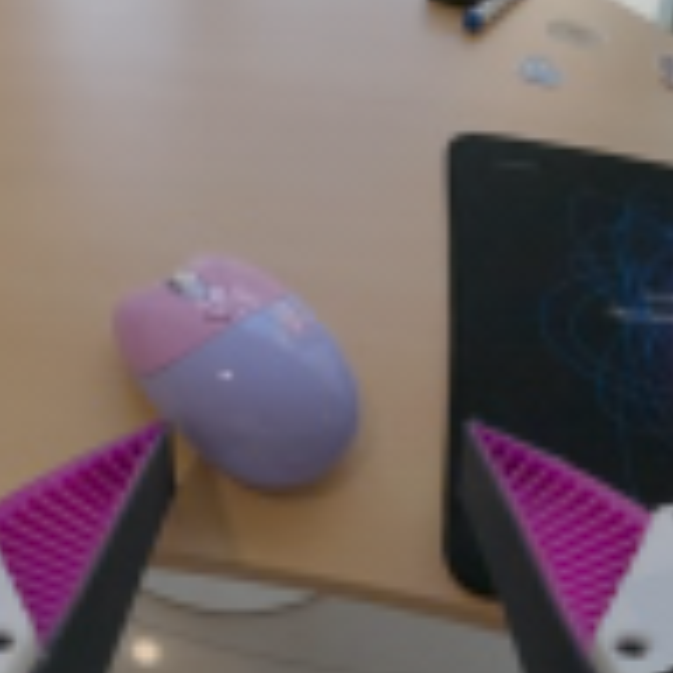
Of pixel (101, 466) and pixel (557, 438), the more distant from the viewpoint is pixel (557, 438).
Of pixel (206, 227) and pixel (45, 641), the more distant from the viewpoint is pixel (206, 227).
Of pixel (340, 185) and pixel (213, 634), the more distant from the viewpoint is pixel (213, 634).
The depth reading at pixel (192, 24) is 15.7 in.
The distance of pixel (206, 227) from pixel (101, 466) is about 6.7 in.
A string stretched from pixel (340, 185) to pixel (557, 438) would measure 6.3 in.
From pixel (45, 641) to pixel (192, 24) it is 16.9 in.
